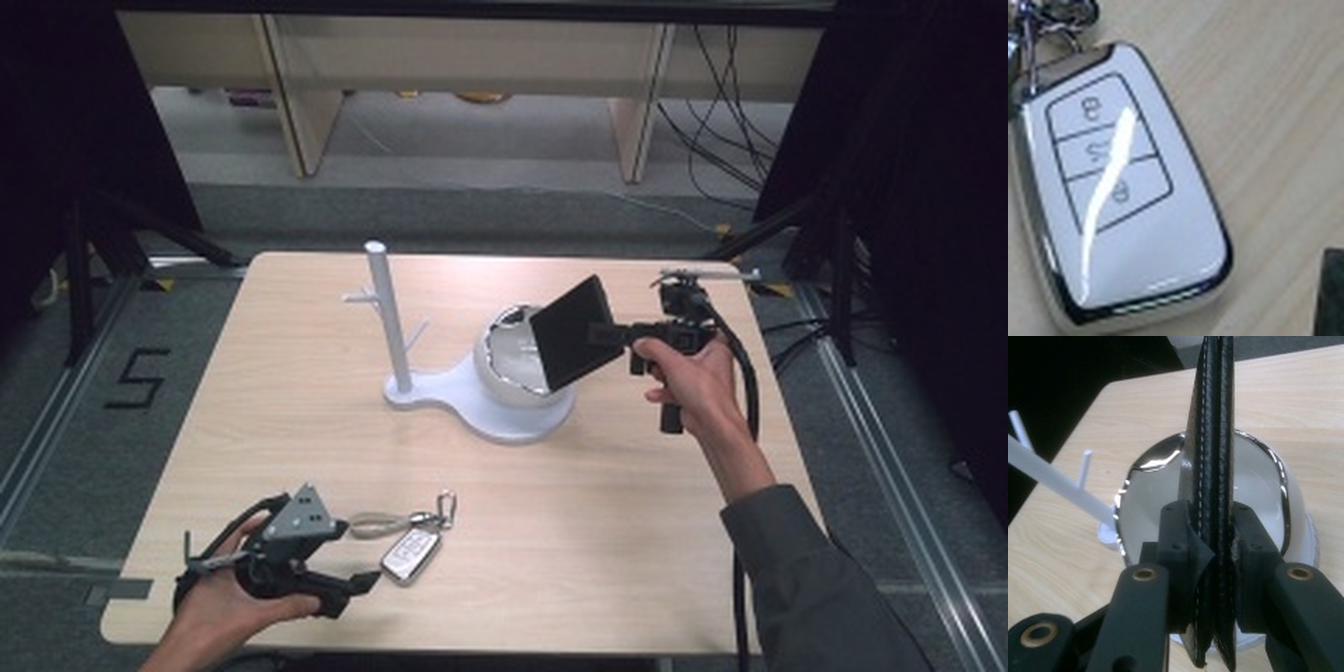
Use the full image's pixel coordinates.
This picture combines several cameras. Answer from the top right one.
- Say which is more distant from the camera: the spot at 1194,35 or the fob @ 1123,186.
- The spot at 1194,35.
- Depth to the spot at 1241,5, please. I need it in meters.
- Approx. 0.215 meters.
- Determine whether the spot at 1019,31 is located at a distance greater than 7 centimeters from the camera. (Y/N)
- Y.
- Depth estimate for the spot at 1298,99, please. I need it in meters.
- Approx. 0.202 meters.
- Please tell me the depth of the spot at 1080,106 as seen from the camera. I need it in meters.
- Approx. 0.169 meters.
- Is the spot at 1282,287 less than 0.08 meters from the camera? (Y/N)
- N.
